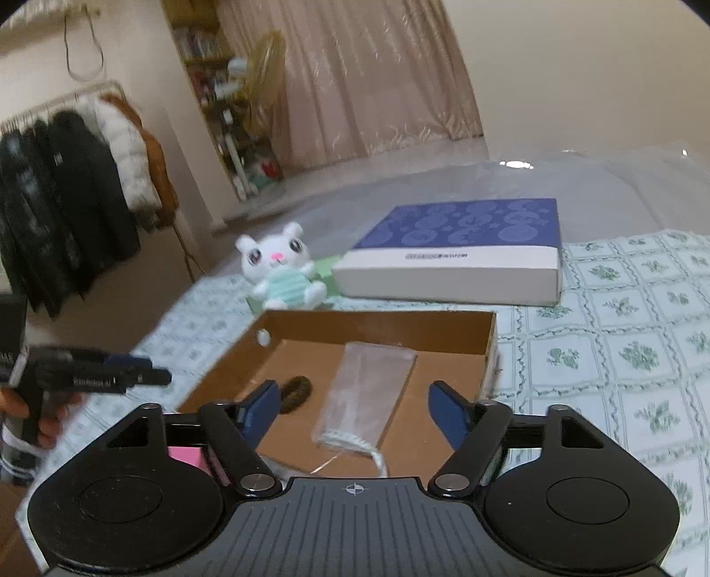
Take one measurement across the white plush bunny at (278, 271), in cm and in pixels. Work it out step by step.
Actual size ≈ 11.1 cm
Edges: (251, 282), (311, 259)
Size in pixels = sqrt((311 - 251)^2 + (282 - 259)^2) = 64 px
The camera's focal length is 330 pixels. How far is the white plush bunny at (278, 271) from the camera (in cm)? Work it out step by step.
Depth = focal length * actual size / size in pixels = 330 * 11.1 / 64 = 57.2 cm
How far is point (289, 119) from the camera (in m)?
1.936
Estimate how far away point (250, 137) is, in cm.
191.4
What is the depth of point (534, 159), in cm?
91.6
